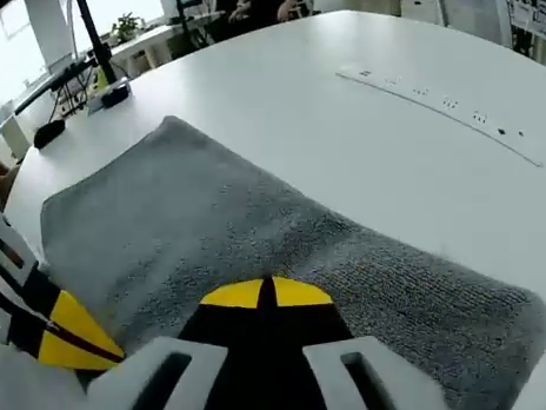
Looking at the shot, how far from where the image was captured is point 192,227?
0.161 metres

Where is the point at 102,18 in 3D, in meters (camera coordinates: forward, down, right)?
(2.308, -2.743, -2.614)

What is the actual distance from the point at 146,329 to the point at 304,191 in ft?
0.447

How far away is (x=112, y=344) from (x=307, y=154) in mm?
195

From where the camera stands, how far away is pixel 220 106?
289 millimetres

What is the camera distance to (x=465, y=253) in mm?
118

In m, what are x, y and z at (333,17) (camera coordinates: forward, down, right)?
(0.647, -0.621, 0.218)

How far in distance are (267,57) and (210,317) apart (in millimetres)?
445

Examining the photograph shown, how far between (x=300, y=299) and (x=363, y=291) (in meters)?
0.041

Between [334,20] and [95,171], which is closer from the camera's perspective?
[95,171]

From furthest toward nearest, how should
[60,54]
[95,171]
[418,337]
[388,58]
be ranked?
[60,54], [388,58], [95,171], [418,337]

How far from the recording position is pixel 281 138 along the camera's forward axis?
0.725 feet

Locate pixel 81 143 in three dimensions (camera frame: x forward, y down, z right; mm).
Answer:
(313, -90, -316)

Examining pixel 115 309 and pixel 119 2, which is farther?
pixel 119 2

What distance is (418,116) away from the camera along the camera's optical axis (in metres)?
0.213

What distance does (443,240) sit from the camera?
12.8 centimetres

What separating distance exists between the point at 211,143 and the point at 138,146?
96mm

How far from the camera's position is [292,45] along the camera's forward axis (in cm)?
43.6

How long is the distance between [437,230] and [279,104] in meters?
0.212

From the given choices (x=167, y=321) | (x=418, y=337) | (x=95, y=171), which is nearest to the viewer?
(x=418, y=337)

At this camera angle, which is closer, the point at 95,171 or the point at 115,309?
the point at 115,309

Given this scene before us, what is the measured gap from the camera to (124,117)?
0.340m

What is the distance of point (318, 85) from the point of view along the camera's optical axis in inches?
11.27
